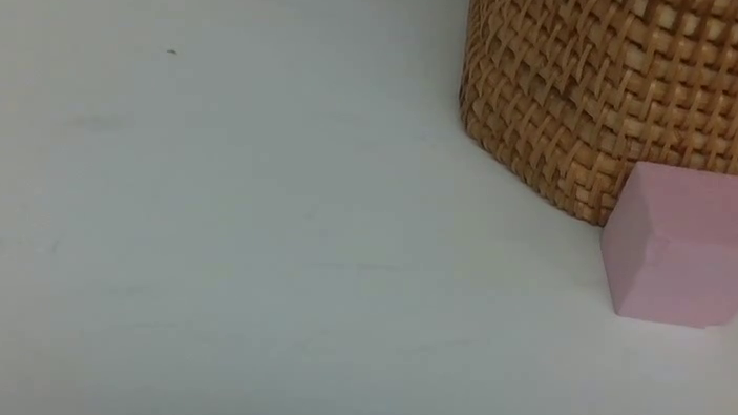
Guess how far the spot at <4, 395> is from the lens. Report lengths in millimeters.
approx. 236mm
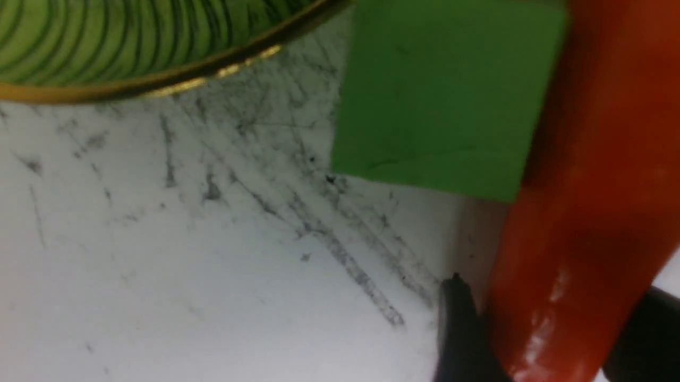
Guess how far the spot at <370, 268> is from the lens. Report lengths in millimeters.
approx. 128mm
